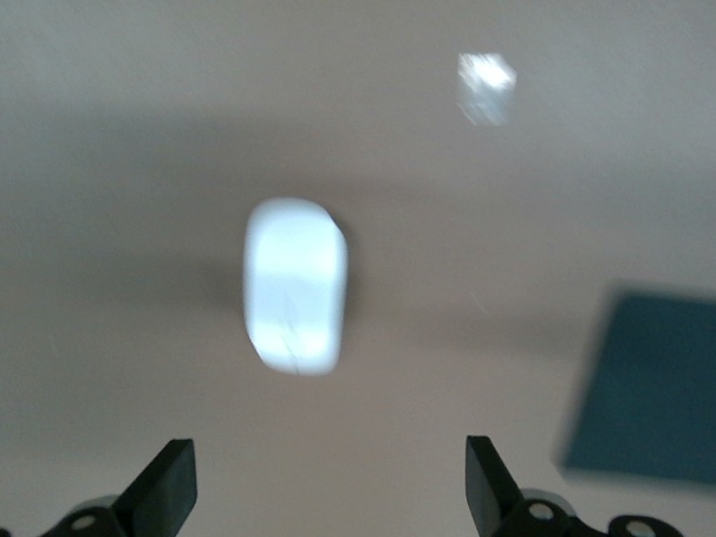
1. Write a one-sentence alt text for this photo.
A blurry view past two black gripper fingers shows a rounded white object that looks like a computer mouse on a pale surface, with a dark teal panel at the right.
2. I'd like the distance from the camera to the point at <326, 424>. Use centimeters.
35.4 cm
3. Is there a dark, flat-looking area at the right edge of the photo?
Yes, there is a dark teal one at the right edge.
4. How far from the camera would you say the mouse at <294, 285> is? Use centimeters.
30.9 cm
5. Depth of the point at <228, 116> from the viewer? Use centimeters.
28.0 cm
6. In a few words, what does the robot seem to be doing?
Reaching for an object on a table
